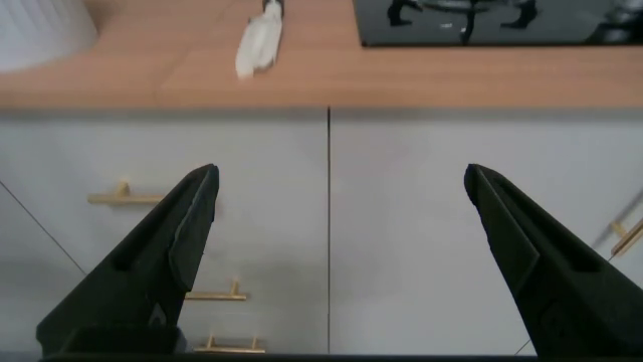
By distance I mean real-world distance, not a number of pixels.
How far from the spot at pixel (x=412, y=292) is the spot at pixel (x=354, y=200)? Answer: 31.2 centimeters
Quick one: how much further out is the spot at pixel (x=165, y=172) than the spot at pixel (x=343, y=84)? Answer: 8.7 centimeters
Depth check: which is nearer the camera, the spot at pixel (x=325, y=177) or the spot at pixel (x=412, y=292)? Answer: the spot at pixel (x=325, y=177)
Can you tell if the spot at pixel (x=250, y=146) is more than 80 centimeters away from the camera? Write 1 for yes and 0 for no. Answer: 0
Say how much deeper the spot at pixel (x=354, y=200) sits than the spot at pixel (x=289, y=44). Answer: 5.8 centimeters
